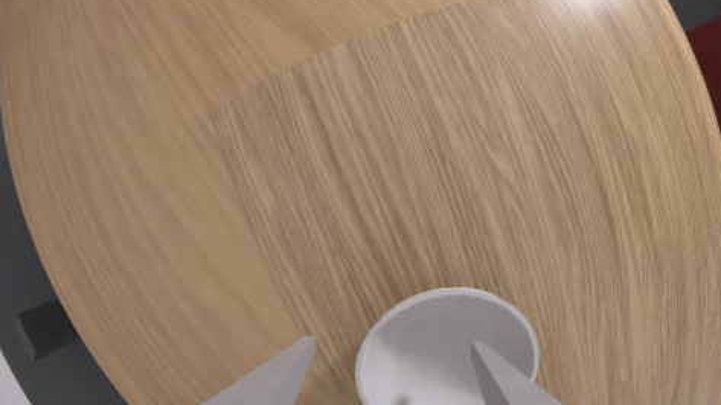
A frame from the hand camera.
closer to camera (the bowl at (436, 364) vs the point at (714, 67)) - The bowl at (436, 364)
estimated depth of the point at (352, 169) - 19.2 centimetres
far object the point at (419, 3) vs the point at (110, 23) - The point at (110, 23)
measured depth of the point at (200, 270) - 21.1 centimetres
